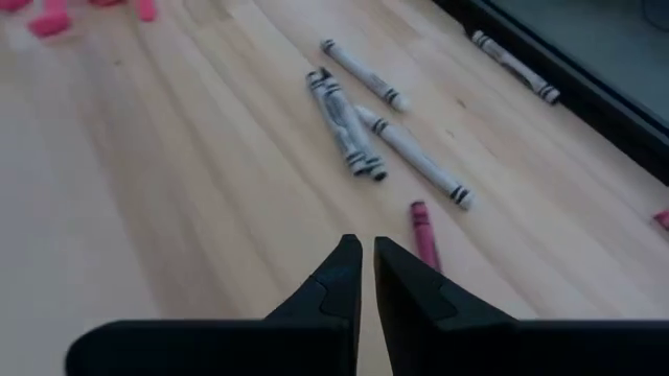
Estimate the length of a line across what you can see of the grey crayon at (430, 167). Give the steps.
Real size ≈ 8.6 cm
Endpoints: (360, 107), (472, 203)
Apparent size = √((472 − 360)² + (203 − 107)²) = 148 px
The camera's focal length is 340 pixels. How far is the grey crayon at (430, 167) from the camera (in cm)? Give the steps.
Depth = focal length × real size ÷ apparent size = 340 × 8.6 ÷ 148 = 19.8 cm
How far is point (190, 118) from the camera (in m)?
0.20
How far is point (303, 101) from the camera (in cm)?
21.6
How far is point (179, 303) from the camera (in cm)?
14.9
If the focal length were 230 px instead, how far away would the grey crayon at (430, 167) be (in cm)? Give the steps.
Depth = focal length × real size ÷ apparent size = 230 × 8.6 ÷ 148 = 13.4 cm
